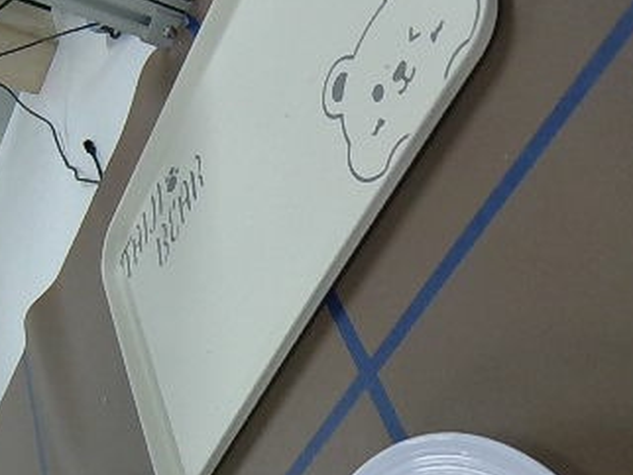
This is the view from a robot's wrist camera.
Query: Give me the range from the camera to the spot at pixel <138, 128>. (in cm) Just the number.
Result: 75.9
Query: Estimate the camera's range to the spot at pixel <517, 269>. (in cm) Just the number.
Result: 37.4
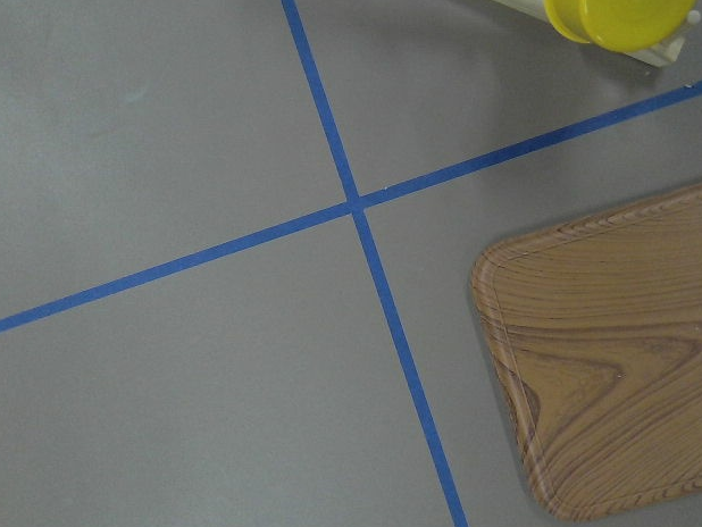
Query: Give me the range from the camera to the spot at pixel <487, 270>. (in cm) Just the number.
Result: 40.0
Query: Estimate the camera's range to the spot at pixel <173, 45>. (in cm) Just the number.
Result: 43.3
